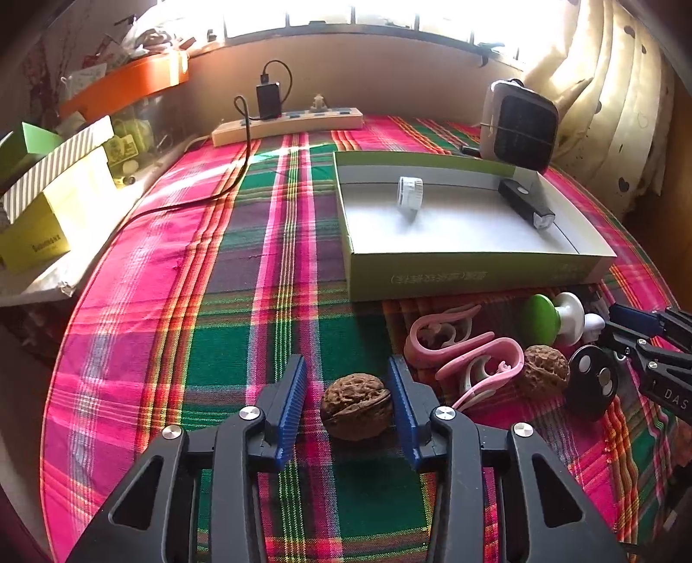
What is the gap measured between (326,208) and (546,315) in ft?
0.59

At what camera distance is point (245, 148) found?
0.34m

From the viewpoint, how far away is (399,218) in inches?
8.05

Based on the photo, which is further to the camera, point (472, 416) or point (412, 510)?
point (472, 416)

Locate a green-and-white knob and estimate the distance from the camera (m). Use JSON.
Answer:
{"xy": [552, 318], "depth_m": 0.112}

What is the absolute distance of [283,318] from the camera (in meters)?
0.15

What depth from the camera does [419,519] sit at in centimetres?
8.1

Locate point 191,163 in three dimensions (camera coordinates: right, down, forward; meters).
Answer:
(-0.232, -0.196, 0.317)

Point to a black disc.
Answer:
(593, 383)

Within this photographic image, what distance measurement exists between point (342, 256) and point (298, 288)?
0.04 metres

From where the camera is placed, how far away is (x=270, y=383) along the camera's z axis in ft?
0.40

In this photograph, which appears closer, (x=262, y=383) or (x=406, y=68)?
(x=262, y=383)

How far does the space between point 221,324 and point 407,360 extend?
0.10 m

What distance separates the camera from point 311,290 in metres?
0.16

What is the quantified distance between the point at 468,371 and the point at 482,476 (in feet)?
0.22

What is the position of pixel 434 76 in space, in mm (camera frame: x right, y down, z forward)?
(196, -486, 422)

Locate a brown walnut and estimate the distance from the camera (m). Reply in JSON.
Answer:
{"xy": [357, 405], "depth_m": 0.096}

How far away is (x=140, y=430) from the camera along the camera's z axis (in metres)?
0.10

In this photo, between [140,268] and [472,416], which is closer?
[472,416]

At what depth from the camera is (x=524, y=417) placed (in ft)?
0.35
